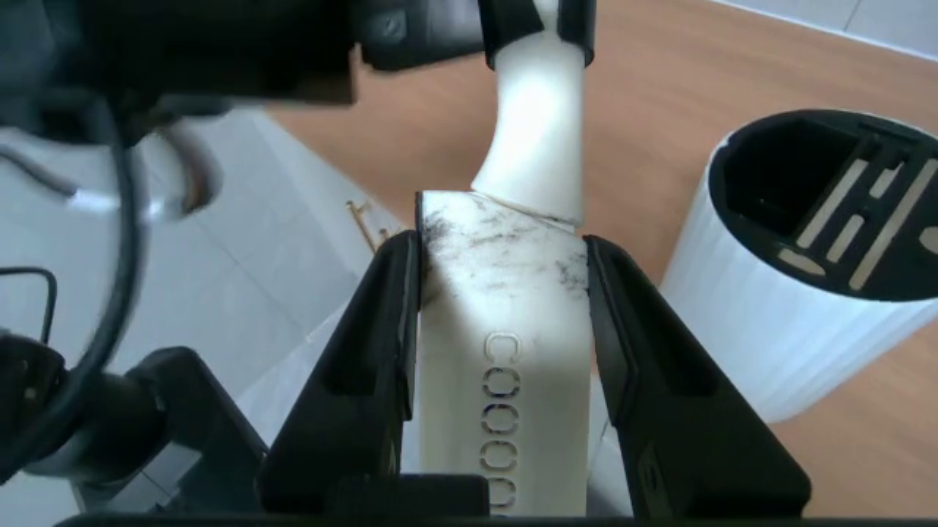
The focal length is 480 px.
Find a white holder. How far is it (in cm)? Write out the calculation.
Position in the image: (793, 322)
Edge pixels: (738, 130), (892, 346)
Span in pixels = sqrt((892 - 738)**2 + (346 - 130)**2) = 265 px
Actual span ~ 15.6 cm
Depth = focal length * actual span / span in pixels = 480 * 15.6 / 265 = 28.3 cm
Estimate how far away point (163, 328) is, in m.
1.06
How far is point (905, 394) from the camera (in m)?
0.40
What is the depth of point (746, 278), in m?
0.28
